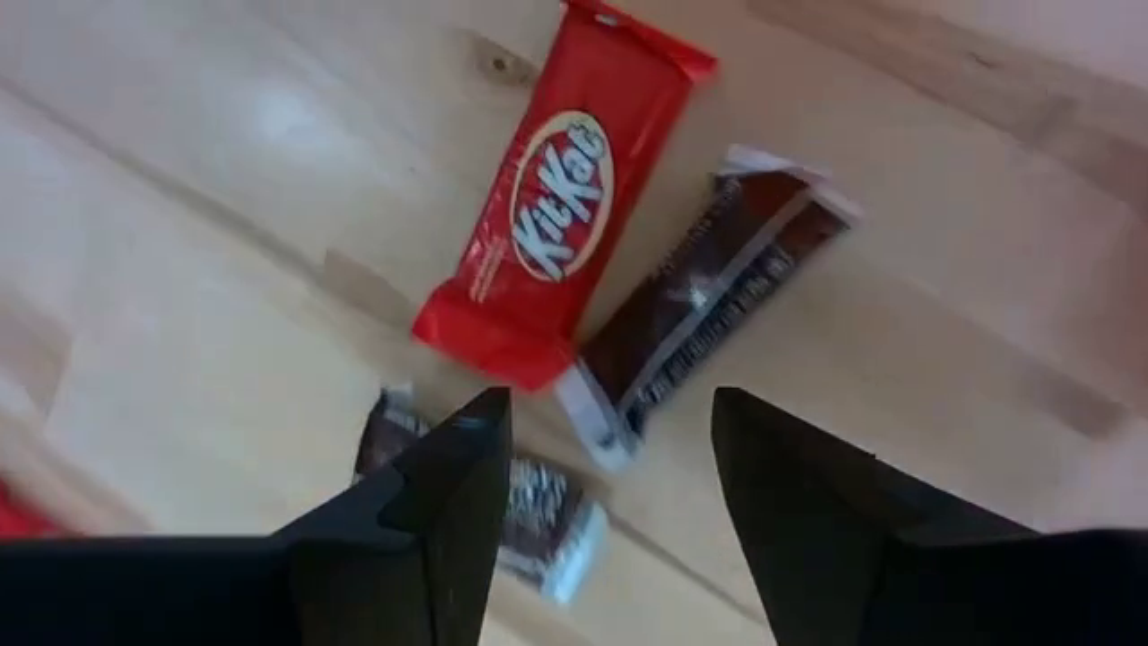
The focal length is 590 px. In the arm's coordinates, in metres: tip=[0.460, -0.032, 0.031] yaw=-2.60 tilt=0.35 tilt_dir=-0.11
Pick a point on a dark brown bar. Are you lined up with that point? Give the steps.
Dark brown bar: at (707, 286)
Spot straight below the gripper: (641, 398)
Offset right in the picture ≈ 0.013 m
Offset up in the picture ≈ 0.024 m
Picture right, in the arm's axes = (cos(yaw), sin(yaw)) = (cos(-2.60), sin(-2.60)) = (-0.857, -0.516)
Picture up, in the arm's axes = (-sin(yaw), cos(yaw)) = (0.516, -0.857)
Move = offset right · picture right + offset up · picture up = 0.013 · (-0.857, -0.516) + 0.024 · (0.516, -0.857) = (0.001, -0.027) m
Target = tip + move = (0.460, -0.032) + (0.001, -0.027) = (0.461, -0.059) m
Length of the move = √(0.001² + (-0.027)²) = 0.027 m
Lined up (within 0.02 m)? 0.027 ≥ 0.02, so no
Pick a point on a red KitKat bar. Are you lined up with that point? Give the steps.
Red KitKat bar: at (560, 205)
Spot straight below the gripper: (641, 398)
Offset right in the picture ≈ -0.019 m
Offset up in the picture ≈ 0.040 m
Picture right, in the arm's axes = (cos(yaw), sin(yaw)) = (cos(-2.60), sin(-2.60)) = (-0.857, -0.516)
Picture up, in the arm's axes = (-sin(yaw), cos(yaw)) = (0.516, -0.857)
Move = offset right · picture right + offset up · picture up = -0.019 · (-0.857, -0.516) + 0.040 · (0.516, -0.857) = (0.037, -0.024) m
Target = tip + move = (0.460, -0.032) + (0.037, -0.024) = (0.497, -0.056) m
Length of the move = √(0.037² + (-0.024)²) = 0.044 m
Lined up (within 0.02 m)? 0.044 ≥ 0.02, so no
